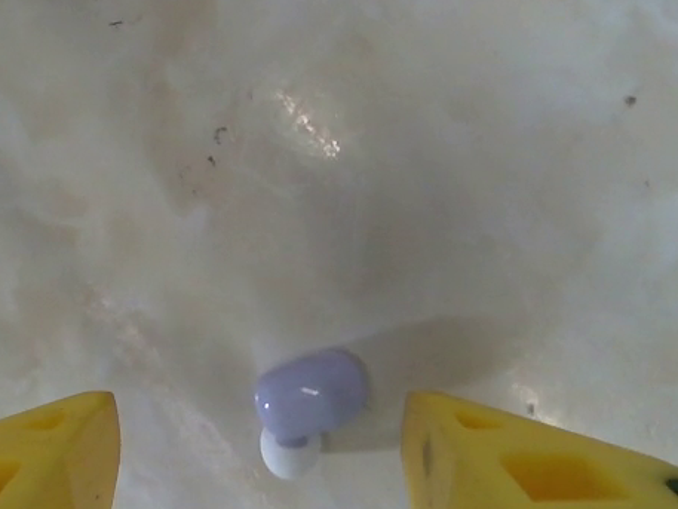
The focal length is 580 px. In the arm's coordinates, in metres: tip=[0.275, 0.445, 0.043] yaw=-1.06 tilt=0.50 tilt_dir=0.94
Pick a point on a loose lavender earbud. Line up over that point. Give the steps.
Loose lavender earbud: pixel (310, 391)
Spot straight below the gripper: (296, 363)
Error right in the image ≈ 0.002 m
Error up in the image ≈ -0.006 m
Image right, in the arm's axes = (cos(yaw), sin(yaw)) = (cos(-1.06), sin(-1.06)) = (0.489, -0.872)
Image up, in the arm's axes = (-sin(yaw), cos(yaw)) = (0.872, 0.489)
Move = error right * image right + error up * image up = 0.002 * (0.489, -0.872) + (-0.006) * (0.872, 0.489) = (-0.004, -0.005) m
Goal = tip + move = (0.275, 0.445) + (-0.004, -0.005) = (0.271, 0.440) m
Distance to move = sqrt((-0.004)^2 + (-0.005)^2) = 0.006 m
Lined up already (within 0.02 m)? 0.006 < 0.02, so yes
